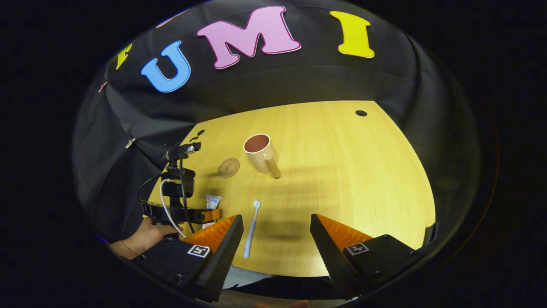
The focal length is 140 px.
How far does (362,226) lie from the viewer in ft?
0.72

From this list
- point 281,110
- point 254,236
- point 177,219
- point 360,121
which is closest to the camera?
point 177,219

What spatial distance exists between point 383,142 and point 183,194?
55.7 cm

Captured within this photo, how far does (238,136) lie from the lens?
1.892 feet

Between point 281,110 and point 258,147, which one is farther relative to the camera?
point 281,110

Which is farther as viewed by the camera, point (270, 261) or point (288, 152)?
point (288, 152)

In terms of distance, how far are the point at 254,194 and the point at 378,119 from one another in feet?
1.81

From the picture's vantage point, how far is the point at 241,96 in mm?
604

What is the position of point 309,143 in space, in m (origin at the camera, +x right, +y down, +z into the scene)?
(0.116, -0.053, 0.433)

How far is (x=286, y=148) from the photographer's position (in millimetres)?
447

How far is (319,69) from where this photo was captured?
42.5 cm

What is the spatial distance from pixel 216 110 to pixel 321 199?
721mm

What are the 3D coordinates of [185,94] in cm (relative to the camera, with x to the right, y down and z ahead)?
(-47.3, -38.3, 54.7)

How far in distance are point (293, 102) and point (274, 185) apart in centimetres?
48.3

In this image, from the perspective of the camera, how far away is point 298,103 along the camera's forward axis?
0.63m

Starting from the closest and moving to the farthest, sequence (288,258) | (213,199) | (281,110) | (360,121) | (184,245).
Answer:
(184,245), (288,258), (213,199), (360,121), (281,110)

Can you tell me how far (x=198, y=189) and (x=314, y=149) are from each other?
0.43 m

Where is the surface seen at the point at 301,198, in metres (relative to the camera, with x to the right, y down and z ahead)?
(0.066, 0.111, 0.318)

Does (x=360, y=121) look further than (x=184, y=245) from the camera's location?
Yes

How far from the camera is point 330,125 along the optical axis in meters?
0.46

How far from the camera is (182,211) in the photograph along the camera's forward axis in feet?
0.66

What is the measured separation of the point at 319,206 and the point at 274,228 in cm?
11.8

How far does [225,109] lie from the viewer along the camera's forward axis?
27.15 inches
